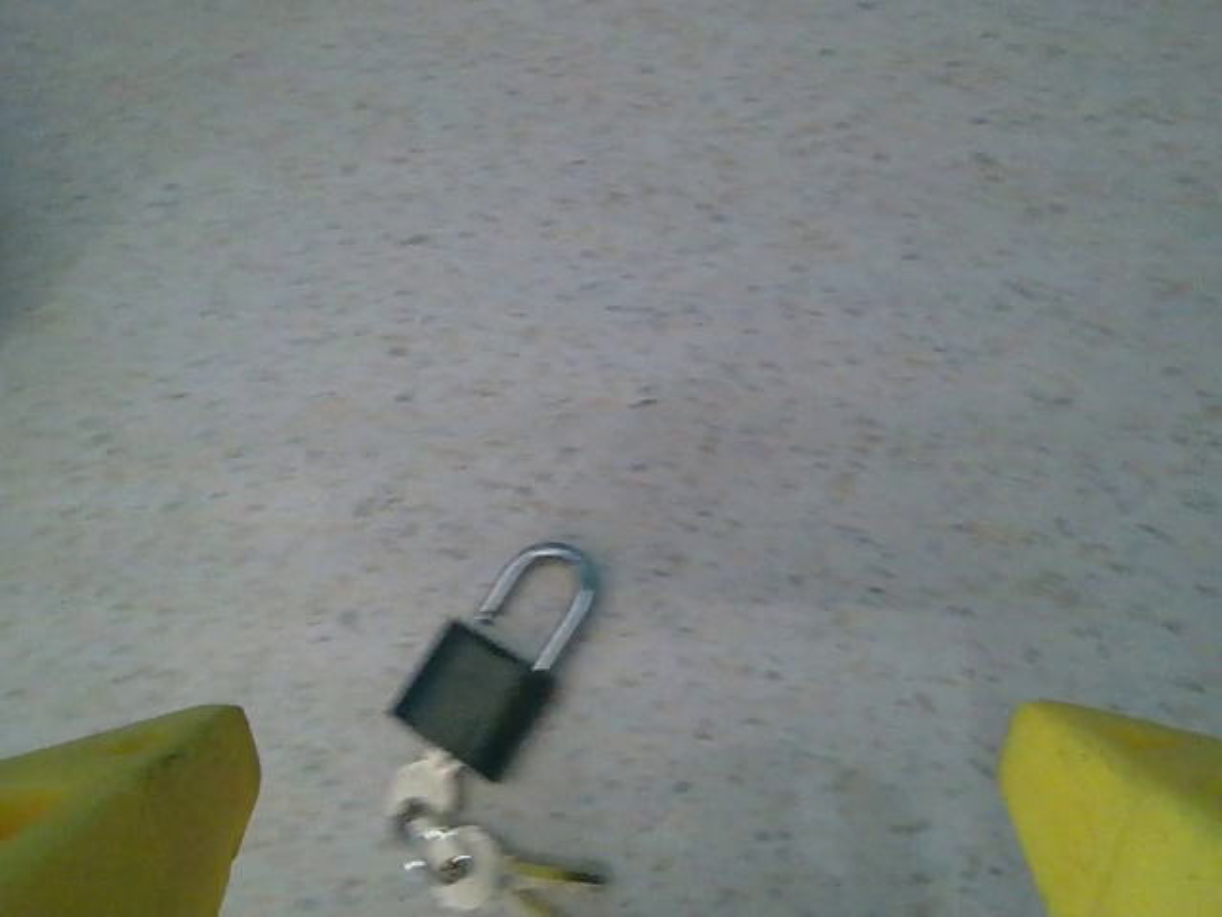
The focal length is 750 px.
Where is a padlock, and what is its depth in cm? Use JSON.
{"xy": [472, 702], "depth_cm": 17.8}
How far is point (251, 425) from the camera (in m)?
0.233
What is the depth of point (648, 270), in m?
0.235
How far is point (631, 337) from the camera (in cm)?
22.6
